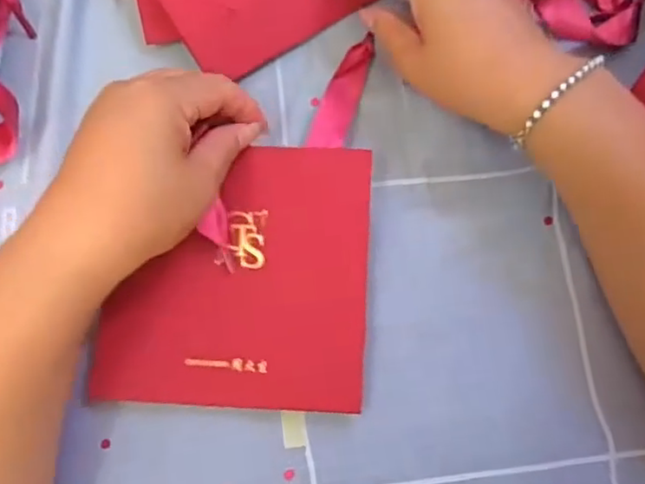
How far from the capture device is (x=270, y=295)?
325 millimetres

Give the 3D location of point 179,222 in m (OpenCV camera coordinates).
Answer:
(-0.066, -0.009, 0.282)

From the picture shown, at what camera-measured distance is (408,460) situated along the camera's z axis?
321 mm

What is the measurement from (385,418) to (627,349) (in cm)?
13.6

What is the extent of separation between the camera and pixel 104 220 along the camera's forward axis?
0.856ft

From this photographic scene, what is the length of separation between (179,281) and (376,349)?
11.3 cm

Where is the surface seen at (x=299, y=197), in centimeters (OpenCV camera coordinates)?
(-1.3, -2.4, 33.2)

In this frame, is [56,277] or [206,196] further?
[206,196]

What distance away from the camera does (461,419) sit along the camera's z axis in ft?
1.082

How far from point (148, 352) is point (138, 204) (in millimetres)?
92

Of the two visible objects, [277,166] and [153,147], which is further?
[277,166]

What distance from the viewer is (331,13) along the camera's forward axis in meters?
0.373

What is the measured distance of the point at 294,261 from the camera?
328 millimetres

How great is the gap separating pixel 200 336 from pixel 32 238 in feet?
0.322

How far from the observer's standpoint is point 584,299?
1.121 ft

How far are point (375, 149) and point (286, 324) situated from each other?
120mm

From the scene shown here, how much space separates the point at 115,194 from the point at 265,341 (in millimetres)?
110

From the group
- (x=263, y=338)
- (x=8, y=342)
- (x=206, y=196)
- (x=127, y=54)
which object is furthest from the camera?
(x=127, y=54)

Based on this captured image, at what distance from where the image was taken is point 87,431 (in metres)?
0.309

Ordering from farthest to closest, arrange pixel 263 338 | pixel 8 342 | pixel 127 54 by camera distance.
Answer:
pixel 127 54, pixel 263 338, pixel 8 342

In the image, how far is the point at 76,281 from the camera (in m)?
0.256

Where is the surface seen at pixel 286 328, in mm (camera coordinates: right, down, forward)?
(-19, 46, 321)
